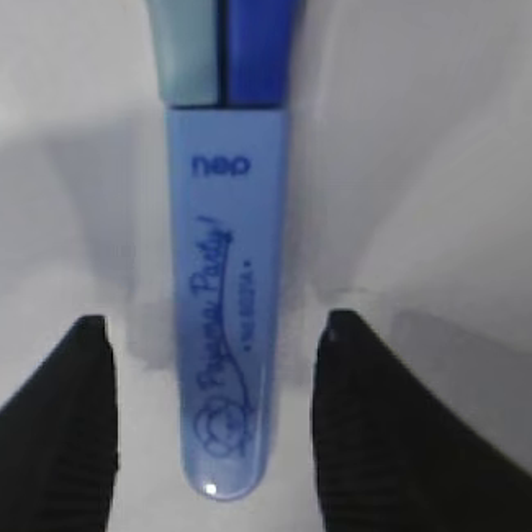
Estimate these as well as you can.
**How far am I from the scissors @ (225,133), measured at the fingertips? Tell me briefly.**
Close to 0.03m.

